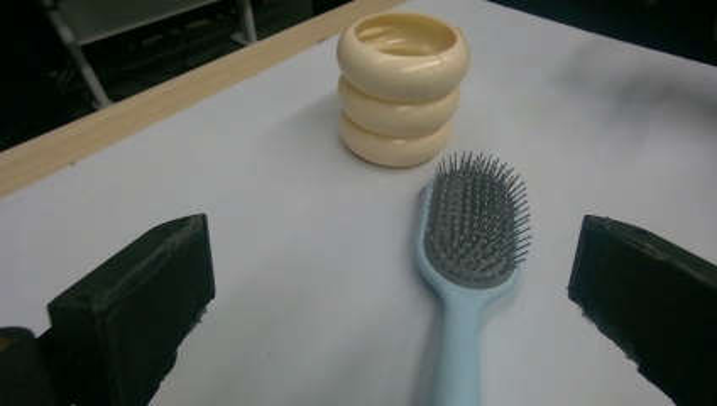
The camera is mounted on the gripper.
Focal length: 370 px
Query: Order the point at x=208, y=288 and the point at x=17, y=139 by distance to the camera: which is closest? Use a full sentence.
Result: Between the point at x=208, y=288 and the point at x=17, y=139, the one more in the foreground is the point at x=208, y=288.
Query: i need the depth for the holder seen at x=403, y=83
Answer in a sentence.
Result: The distance from the camera to the holder seen at x=403, y=83 comes out to 0.259 meters.
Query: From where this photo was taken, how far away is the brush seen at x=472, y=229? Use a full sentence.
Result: Looking through the camera, the brush seen at x=472, y=229 is about 0.246 meters away.
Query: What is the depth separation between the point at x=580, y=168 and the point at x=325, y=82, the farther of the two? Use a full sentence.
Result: The difference in camera distance, the point at x=325, y=82 minus the point at x=580, y=168, is 0.079 meters.
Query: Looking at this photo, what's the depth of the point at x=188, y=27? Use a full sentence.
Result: In camera coordinates, the point at x=188, y=27 has a depth of 1.968 meters.
